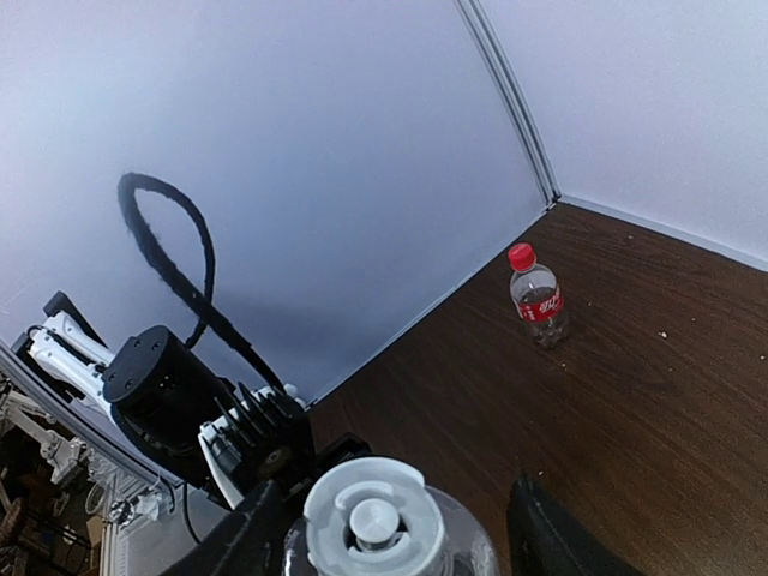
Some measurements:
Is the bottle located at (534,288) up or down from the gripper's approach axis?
down
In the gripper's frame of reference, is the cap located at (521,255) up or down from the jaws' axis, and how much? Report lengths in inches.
2.5 down
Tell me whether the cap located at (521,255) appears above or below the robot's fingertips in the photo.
above
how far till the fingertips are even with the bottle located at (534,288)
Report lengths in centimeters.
36.9
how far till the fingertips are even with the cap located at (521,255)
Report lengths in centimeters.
37.1
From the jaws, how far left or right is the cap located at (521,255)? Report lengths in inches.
5.9 right
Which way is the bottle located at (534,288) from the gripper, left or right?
right
